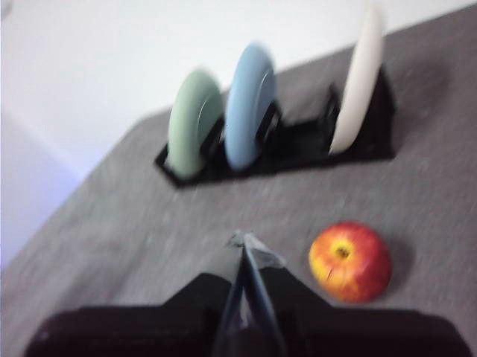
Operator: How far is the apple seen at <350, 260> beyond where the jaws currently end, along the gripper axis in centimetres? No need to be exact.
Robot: Approx. 13 centimetres.
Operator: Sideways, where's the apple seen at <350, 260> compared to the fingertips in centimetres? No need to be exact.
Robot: Estimate: 9 centimetres right.
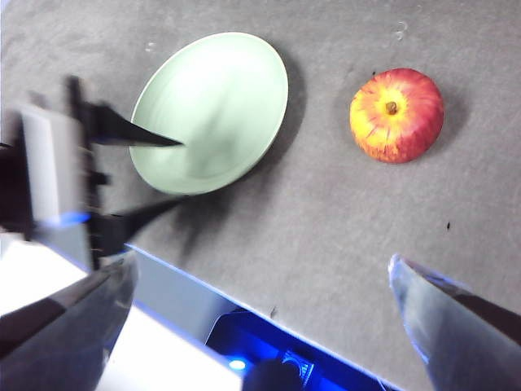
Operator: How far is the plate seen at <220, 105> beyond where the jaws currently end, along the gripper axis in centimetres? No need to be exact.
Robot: Approx. 32 centimetres.
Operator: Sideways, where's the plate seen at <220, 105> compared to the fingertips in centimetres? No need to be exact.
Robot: Estimate: 5 centimetres left.
